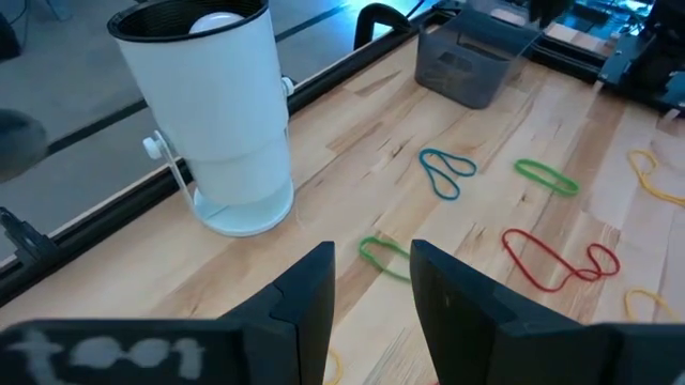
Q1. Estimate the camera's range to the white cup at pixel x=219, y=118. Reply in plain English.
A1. 24.4 cm or so.

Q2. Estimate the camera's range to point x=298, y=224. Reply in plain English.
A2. 36.1 cm or so.

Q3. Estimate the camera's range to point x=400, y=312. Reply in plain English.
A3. 30.9 cm or so.

